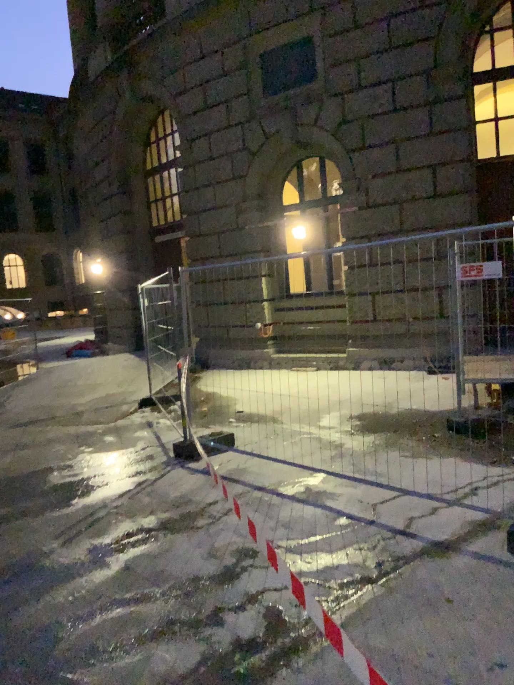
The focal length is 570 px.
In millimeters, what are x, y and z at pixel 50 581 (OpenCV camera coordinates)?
(-1221, 1465, 3391)

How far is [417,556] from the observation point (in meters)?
3.40

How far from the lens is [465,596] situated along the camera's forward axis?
9.62 feet

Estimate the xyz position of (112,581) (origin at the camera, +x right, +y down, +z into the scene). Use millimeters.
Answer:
(-845, 1449, 3355)

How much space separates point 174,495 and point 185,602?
163 cm

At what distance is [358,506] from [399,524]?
1.38ft

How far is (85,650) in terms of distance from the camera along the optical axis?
8.87 feet

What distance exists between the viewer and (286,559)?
3.46m

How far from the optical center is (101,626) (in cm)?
289

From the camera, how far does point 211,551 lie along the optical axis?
12.0 ft

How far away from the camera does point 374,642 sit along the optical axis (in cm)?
257

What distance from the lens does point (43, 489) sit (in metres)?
4.97

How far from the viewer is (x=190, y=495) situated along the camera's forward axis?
184 inches

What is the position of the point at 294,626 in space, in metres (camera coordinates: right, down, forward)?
(0.19, 1.43, 2.79)

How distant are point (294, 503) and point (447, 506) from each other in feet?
3.66
